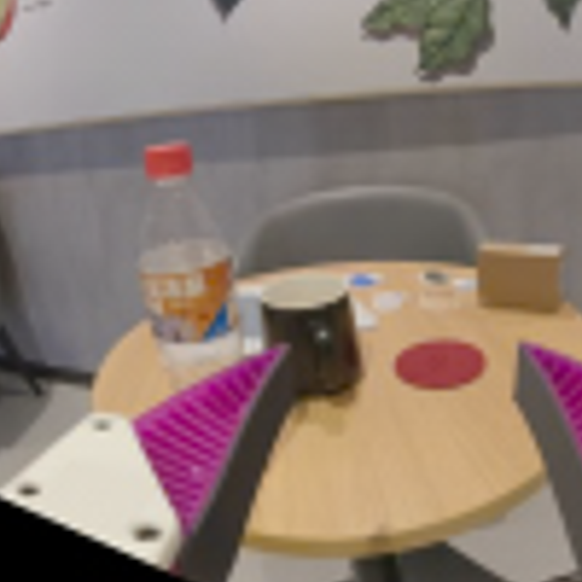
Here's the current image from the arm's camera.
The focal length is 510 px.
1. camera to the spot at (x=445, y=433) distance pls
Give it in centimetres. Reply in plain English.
The z-distance from the camera to the spot at (x=445, y=433) is 40.4 centimetres.
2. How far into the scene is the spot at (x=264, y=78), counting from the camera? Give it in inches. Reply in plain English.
The z-distance from the camera to the spot at (x=264, y=78) is 56.0 inches.
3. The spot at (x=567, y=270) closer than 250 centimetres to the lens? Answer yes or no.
yes
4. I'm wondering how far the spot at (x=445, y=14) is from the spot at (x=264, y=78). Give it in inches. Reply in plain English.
The 3D distance between the spot at (x=264, y=78) and the spot at (x=445, y=14) comes to 22.5 inches.
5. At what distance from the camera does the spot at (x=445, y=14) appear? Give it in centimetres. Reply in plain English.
The camera is separated from the spot at (x=445, y=14) by 125.9 centimetres.
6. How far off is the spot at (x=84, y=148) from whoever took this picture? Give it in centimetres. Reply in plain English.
The camera is separated from the spot at (x=84, y=148) by 165.6 centimetres.
